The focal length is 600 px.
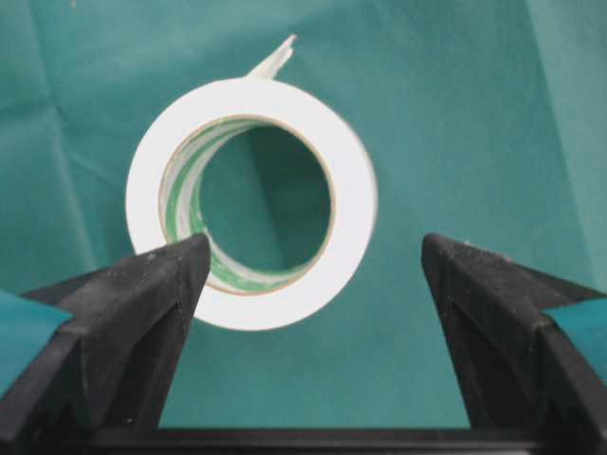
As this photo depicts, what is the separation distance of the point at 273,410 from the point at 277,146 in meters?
0.14

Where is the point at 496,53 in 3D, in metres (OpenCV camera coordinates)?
(0.103, -0.086, 0.303)

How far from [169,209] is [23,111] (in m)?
0.12

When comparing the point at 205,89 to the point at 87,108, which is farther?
the point at 87,108

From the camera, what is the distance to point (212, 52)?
32.4 centimetres

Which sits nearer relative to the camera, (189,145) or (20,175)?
(189,145)

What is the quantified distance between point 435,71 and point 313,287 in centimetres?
13.0

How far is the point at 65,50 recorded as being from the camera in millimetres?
335

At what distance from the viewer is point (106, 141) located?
0.33 m

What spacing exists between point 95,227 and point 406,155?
0.572 feet

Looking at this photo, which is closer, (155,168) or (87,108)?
(155,168)

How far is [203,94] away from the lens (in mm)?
269

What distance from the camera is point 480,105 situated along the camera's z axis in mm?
306

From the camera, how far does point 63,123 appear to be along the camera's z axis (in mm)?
337

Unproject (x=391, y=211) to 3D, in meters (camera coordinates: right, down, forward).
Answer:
(0.051, -0.006, 0.314)

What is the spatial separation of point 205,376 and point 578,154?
22.7 cm

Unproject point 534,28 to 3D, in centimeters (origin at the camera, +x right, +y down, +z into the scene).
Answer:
(12.1, -9.7, 30.0)

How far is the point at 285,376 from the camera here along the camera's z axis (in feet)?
1.06

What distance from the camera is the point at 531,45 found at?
30.1 centimetres

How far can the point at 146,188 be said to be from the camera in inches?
10.80

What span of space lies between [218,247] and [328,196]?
66 millimetres
